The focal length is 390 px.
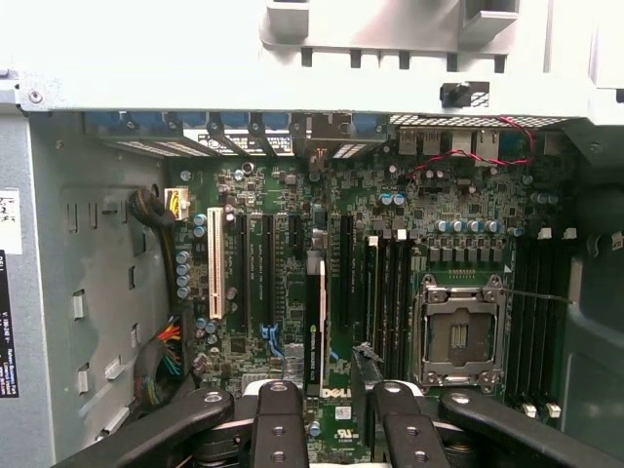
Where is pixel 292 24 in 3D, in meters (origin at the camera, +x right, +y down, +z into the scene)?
(-0.014, -0.161, 0.287)

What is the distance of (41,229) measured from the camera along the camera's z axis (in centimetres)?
15.9

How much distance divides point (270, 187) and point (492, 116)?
0.180m

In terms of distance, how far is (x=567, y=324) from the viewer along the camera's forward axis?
1.041 ft

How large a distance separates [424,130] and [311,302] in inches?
5.82

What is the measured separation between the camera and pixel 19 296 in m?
0.159

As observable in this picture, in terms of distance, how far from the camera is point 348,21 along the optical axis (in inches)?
11.91

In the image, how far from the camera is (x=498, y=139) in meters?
0.271

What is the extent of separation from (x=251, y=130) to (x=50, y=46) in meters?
0.228

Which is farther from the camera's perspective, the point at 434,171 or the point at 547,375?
the point at 547,375

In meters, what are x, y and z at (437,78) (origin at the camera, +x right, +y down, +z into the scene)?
(0.049, -0.063, 0.149)

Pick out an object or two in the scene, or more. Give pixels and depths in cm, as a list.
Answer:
- empty processor socket [458,336]: 31.6 cm
- gpu [316,322]: 23.5 cm
- motherboard [292,206]: 30.3 cm

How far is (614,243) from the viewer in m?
0.271

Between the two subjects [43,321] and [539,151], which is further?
[539,151]

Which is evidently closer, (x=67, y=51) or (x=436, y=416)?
(x=436, y=416)

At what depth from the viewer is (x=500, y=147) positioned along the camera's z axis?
0.294m

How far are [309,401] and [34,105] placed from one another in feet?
0.908

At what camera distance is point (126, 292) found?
239mm
